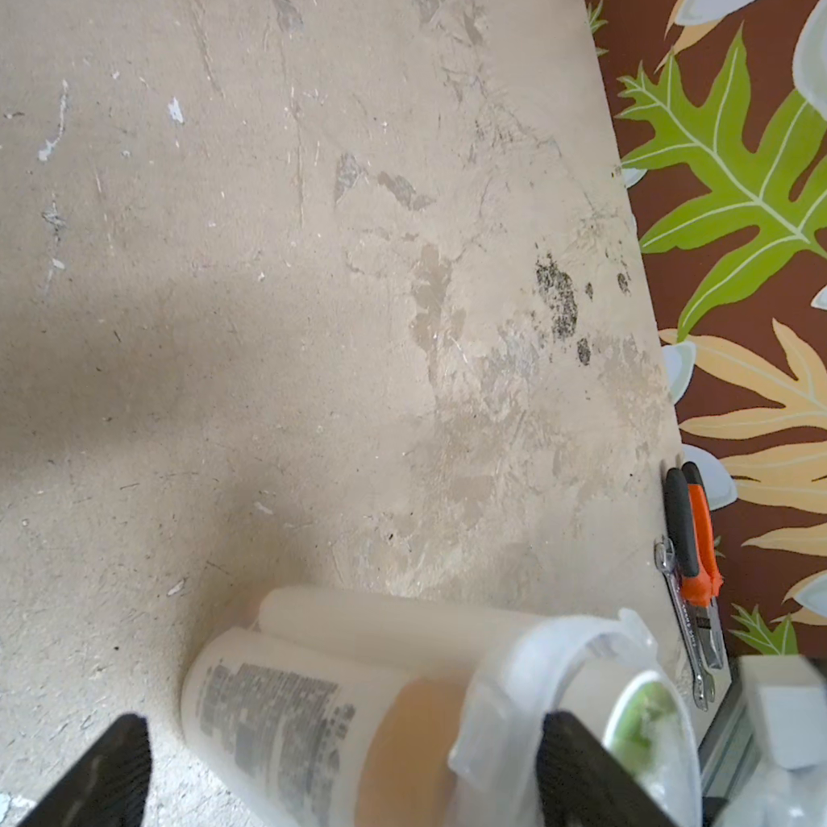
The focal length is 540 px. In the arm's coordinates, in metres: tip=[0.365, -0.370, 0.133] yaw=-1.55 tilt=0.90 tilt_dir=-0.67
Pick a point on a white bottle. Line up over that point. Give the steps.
White bottle: pixel (292, 740)
Where the gripper would land: (136, 649)
Error right in the image ~ 0.018 m
Error up in the image ~ -0.013 m
Image right, in the arm's axes = (cos(yaw), sin(yaw)) = (cos(-1.55), sin(-1.55)) = (0.021, -1.000)
Image up, in the arm's axes = (-sin(yaw), cos(yaw)) = (1.000, 0.021)
Move = error right * image right + error up * image up = 0.018 * (0.021, -1.000) + (-0.013) * (1.000, 0.021) = (-0.013, -0.018) m
New position = tip + move = (0.365, -0.370) + (-0.013, -0.018) = (0.352, -0.388) m
Distance to move = sqrt((-0.013)**2 + (-0.018)**2) = 0.022 m
Lined up already (within 0.02 m)? 0.022 >= 0.02, so no
